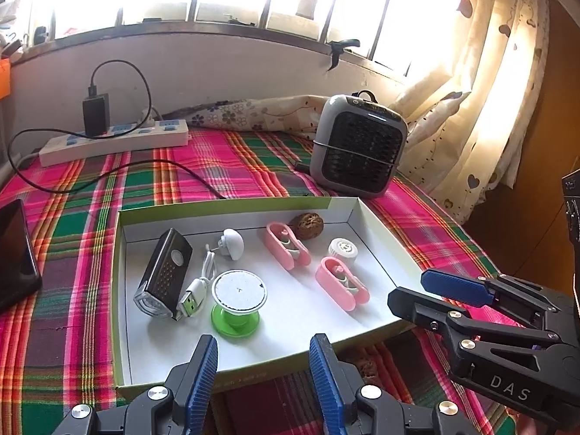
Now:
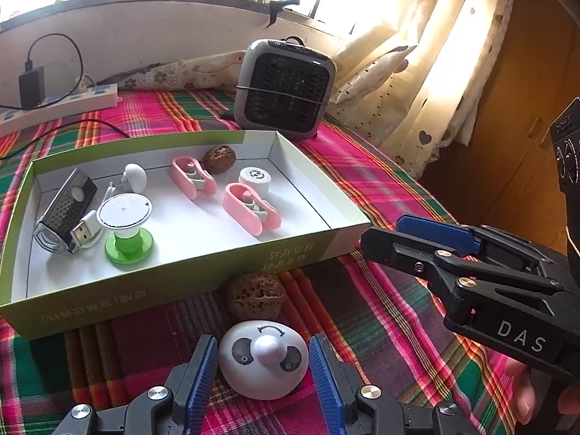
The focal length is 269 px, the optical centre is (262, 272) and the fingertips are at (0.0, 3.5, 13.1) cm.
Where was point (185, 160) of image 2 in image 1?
[278, 227]
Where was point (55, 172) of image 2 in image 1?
[142, 224]
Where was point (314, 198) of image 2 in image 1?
[391, 268]
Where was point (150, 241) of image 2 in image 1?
[257, 317]
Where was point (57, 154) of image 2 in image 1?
[142, 202]
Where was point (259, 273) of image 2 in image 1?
[361, 356]
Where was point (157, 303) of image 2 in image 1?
[269, 378]
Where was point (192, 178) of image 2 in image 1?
[288, 249]
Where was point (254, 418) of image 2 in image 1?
out of view
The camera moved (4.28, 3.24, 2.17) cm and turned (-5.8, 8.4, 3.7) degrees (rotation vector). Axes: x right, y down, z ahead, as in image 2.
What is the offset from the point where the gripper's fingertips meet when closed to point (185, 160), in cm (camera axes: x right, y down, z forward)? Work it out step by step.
In image 1: (278, 227)
Lens distortion: too large to triangulate
Depth: about 21.1 cm
Right of the camera: about -6.7 cm
Down from the camera: about -9.8 cm
Offset = (right, down, depth) - fingertips = (-6.7, -9.8, 21.1) - (0.0, 3.5, 13.1) = (-6.7, -13.3, 8.0) cm
Between the fingers? no
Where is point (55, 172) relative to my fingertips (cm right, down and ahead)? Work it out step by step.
In image 1: (142, 224)
Lens distortion: too large to triangulate
Depth: about 16.4 cm
Right of the camera: about -17.5 cm
Down from the camera: about -8.5 cm
Offset = (right, down, depth) - fingertips = (-17.5, -8.5, 16.4) - (0.0, 3.5, 13.1) = (-17.5, -12.0, 3.3) cm
Between the fingers? no
